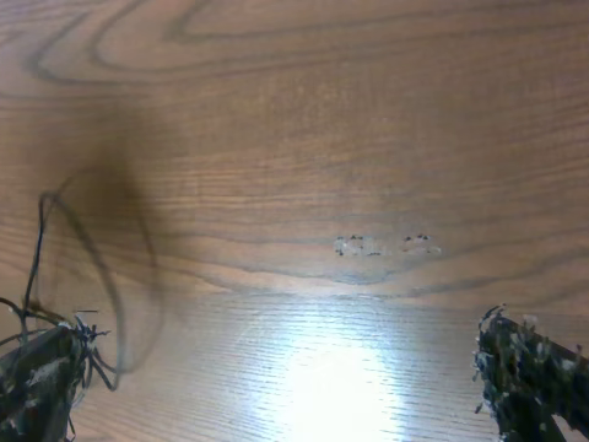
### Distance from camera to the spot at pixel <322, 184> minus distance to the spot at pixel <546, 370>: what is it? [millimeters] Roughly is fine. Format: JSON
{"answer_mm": 258}

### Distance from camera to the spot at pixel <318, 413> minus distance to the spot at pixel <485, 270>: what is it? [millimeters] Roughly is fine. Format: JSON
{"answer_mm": 55}

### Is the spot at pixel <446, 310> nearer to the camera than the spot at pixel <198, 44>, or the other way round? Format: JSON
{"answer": "spot at pixel <446, 310>"}

